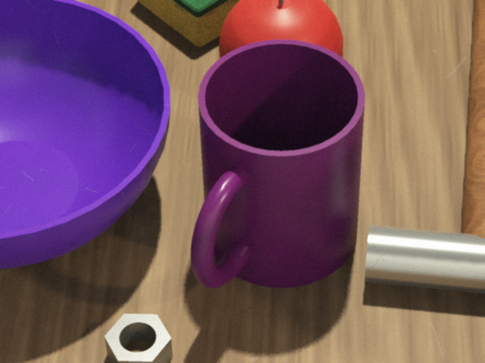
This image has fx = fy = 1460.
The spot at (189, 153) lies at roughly 740 millimeters from the camera.
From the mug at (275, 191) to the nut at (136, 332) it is 92 millimeters.
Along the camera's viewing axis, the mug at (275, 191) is 631 millimeters out.
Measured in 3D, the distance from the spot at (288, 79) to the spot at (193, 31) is 122 millimeters.
